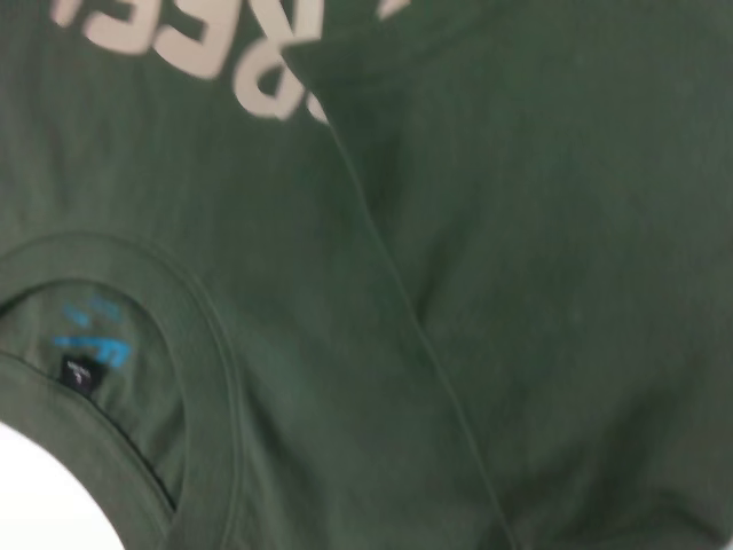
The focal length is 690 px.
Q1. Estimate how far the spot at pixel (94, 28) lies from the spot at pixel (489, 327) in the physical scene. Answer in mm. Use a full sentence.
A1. The straight-line distance between the spot at pixel (489, 327) and the spot at pixel (94, 28) is 224 millimetres.

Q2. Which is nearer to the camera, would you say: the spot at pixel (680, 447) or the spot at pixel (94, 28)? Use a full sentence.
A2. In the depth comparison of the spot at pixel (680, 447) and the spot at pixel (94, 28), the closer one is the spot at pixel (680, 447).

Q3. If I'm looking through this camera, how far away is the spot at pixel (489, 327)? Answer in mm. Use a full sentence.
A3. The depth at the spot at pixel (489, 327) is 225 millimetres.

